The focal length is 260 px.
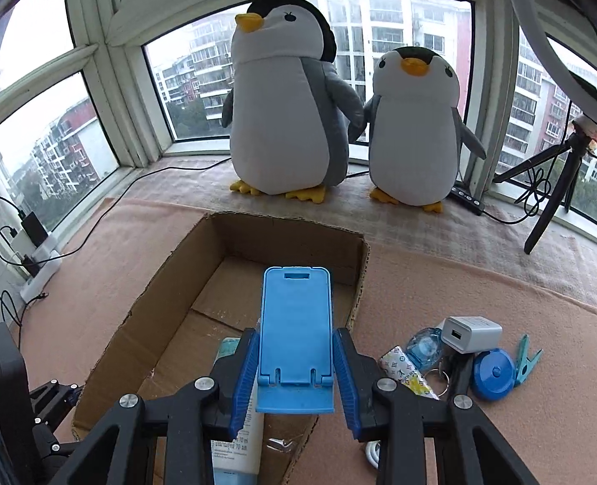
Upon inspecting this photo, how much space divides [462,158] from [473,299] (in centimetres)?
24.8

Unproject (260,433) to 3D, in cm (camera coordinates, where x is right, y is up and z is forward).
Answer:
(-2.6, -13.0, 14.0)

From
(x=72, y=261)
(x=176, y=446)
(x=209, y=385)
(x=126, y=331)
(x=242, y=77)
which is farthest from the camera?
(x=72, y=261)

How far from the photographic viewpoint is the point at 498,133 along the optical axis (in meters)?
0.25

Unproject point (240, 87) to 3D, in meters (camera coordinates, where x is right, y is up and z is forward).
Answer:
(-0.074, 0.208, 0.293)

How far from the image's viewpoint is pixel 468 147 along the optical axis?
26.2 centimetres

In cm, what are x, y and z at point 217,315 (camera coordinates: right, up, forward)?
(-7.9, -7.0, 23.6)

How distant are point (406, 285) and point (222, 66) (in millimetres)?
506

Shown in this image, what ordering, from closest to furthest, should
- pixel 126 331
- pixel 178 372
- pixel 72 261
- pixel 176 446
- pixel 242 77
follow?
pixel 176 446
pixel 126 331
pixel 178 372
pixel 242 77
pixel 72 261

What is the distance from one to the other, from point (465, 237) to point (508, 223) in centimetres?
9.3

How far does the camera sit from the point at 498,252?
0.861ft

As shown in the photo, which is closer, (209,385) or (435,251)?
(209,385)

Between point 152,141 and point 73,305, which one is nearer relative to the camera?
point 73,305

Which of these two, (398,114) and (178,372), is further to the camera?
(398,114)

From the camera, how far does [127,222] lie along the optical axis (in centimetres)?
39.4

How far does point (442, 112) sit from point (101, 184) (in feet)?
2.32

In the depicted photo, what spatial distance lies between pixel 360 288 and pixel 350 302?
0.07m

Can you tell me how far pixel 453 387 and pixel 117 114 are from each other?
76.5 centimetres

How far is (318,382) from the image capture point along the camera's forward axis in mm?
104

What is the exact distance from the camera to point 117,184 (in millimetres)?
518

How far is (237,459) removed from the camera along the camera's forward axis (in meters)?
0.12

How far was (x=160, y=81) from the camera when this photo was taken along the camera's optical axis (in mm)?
463

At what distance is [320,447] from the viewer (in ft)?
0.49
